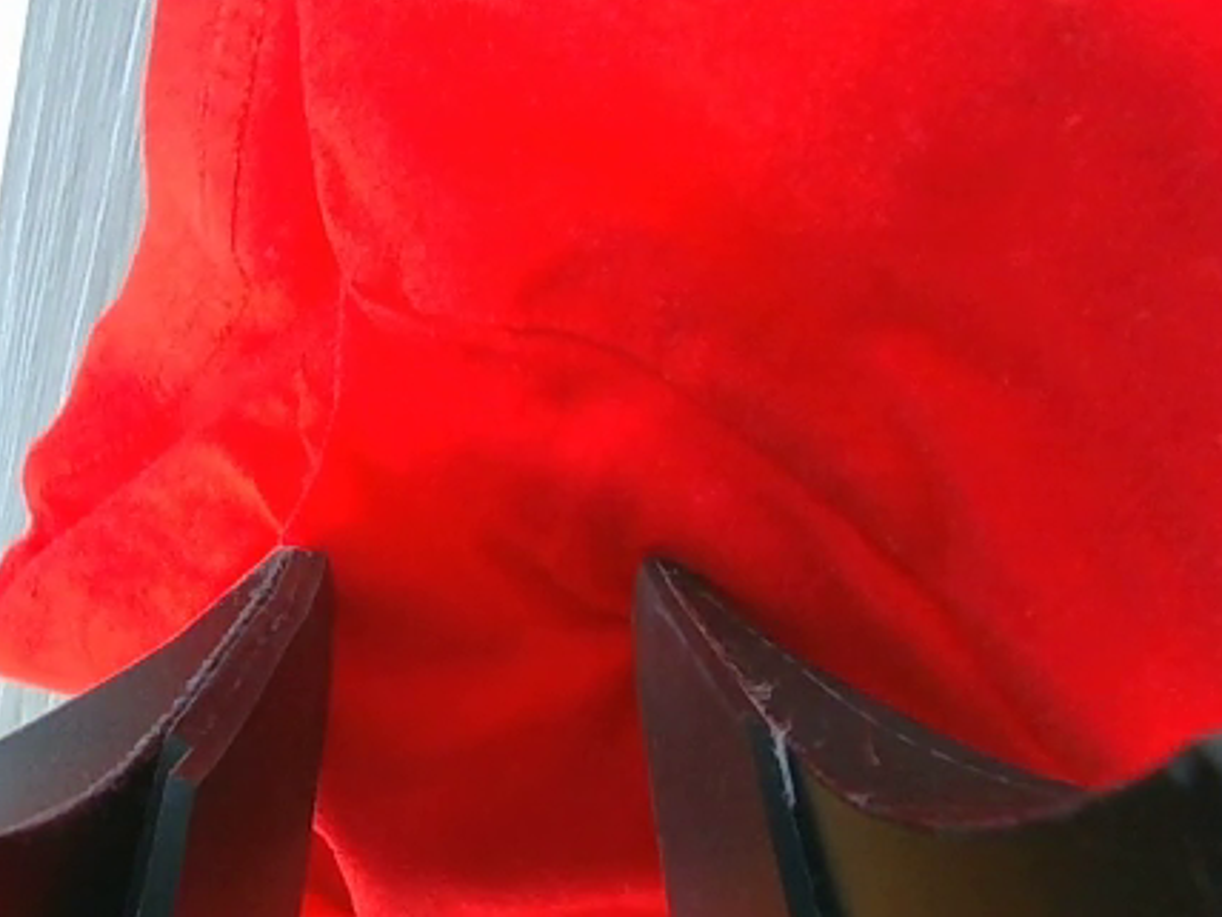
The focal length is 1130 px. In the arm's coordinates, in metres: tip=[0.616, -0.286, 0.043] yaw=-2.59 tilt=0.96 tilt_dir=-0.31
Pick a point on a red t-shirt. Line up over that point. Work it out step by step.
Red t-shirt: at (877, 95)
Going straight down, the gripper lands at: (482, 580)
Gap right in the image ~ 0.047 m
Gap up in the image ~ 0.059 m
Image right, in the arm's axes = (cos(yaw), sin(yaw)) = (cos(-2.59), sin(-2.59)) = (-0.852, -0.524)
Image up, in the arm's axes = (-sin(yaw), cos(yaw)) = (0.524, -0.852)
Move = gap right * image right + gap up * image up = 0.047 * (-0.852, -0.524) + 0.059 * (0.524, -0.852) = (-0.009, -0.075) m
Goal = tip + move = (0.616, -0.286) + (-0.009, -0.075) = (0.607, -0.361) m
Length of the move = sqrt((-0.009)**2 + (-0.075)**2) = 0.076 m
Lined up before moving (within 0.02 m)? 0.076 >= 0.02, so no
